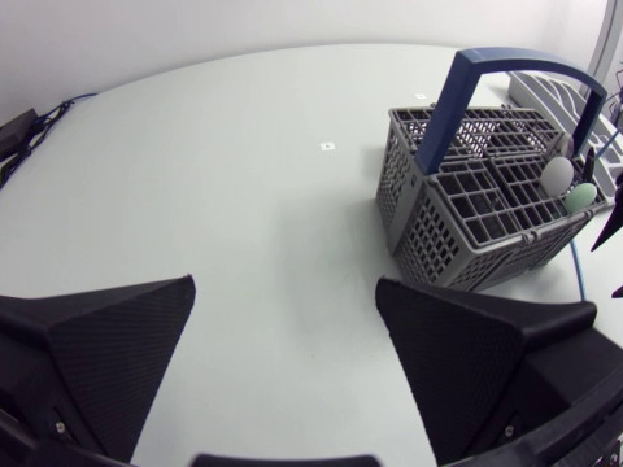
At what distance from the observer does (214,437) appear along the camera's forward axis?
197 millimetres

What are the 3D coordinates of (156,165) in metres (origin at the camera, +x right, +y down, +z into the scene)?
(-0.221, -0.096, 0.371)

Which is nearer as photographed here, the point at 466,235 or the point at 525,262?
the point at 466,235

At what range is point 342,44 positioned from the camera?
23.38 inches

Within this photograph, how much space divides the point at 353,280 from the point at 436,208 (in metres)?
0.12

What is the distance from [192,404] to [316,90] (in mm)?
488

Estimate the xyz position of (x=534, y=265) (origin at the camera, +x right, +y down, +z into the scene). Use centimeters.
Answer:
(25.4, 4.1, 26.3)

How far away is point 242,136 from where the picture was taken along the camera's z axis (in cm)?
39.9

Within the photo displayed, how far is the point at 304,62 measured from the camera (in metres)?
0.53

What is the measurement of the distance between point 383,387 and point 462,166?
19.0 centimetres

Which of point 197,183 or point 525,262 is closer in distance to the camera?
point 525,262

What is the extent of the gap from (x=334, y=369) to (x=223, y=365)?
96 millimetres

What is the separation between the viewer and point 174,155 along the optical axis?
38.2 centimetres

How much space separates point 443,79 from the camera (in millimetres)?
510

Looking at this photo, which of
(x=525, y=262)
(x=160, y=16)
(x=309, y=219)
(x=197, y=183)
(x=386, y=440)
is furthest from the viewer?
(x=160, y=16)

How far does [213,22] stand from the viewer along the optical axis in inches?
19.46

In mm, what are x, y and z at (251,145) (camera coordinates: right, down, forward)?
(-82, -121, 387)

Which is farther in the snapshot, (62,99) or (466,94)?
(62,99)

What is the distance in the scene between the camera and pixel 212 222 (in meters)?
0.32

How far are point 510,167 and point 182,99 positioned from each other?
52.7cm

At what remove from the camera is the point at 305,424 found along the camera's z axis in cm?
20.8

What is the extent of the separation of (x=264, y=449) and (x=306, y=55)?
0.68 m

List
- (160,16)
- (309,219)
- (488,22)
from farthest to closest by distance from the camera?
(488,22) > (160,16) > (309,219)
